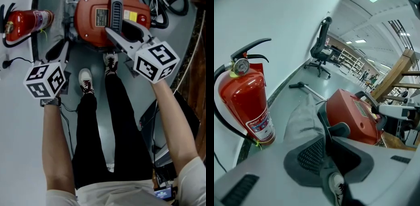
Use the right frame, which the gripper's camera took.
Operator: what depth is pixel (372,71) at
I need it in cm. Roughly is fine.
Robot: 401 centimeters.
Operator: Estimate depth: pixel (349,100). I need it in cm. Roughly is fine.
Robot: 17 centimeters.
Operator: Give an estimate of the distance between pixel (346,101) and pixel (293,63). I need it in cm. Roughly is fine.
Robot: 84 centimeters.
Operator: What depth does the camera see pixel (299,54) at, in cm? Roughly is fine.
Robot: 81 centimeters.
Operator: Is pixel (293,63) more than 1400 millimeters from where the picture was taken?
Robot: No.
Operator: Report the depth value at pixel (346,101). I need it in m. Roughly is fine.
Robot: 0.15 meters.
